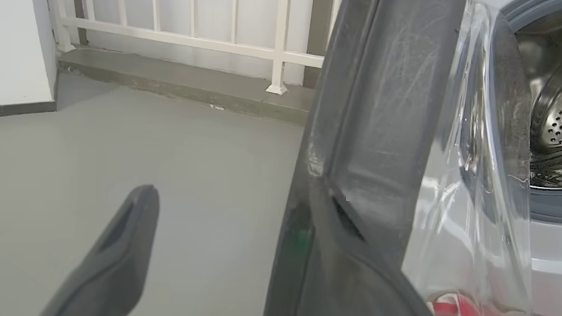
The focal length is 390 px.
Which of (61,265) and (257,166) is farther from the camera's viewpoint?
(257,166)

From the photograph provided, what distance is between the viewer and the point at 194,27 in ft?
4.49

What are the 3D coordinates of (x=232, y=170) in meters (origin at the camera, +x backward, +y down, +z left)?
(-1.033, 0.034, 0.134)

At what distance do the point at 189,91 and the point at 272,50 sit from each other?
33.2 cm

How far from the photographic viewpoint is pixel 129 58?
1.51 meters

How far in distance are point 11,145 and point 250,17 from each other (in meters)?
0.86

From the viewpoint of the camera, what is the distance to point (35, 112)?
3.885ft

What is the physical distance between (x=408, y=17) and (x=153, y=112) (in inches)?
48.74

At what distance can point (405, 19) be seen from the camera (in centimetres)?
13.2

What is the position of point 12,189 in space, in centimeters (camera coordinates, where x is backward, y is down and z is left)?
(-85.4, 7.8, 63.5)

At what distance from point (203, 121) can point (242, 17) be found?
0.41 metres

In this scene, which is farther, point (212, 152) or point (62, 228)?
point (212, 152)

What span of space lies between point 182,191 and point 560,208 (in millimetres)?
723

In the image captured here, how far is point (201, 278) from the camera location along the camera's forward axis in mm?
720

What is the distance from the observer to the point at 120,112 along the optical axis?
1.24 meters

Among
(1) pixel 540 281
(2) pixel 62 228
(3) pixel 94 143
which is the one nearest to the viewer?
(1) pixel 540 281

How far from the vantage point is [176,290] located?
69.1 centimetres

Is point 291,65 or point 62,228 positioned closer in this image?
point 62,228

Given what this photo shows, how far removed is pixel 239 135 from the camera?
47.52 inches

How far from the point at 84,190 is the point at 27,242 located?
0.18m

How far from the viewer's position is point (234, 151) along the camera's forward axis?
1121 mm

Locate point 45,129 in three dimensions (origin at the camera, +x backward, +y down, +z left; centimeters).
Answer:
(-109.5, -8.4, 71.6)

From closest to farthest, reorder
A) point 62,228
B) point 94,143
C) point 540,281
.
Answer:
point 540,281
point 62,228
point 94,143
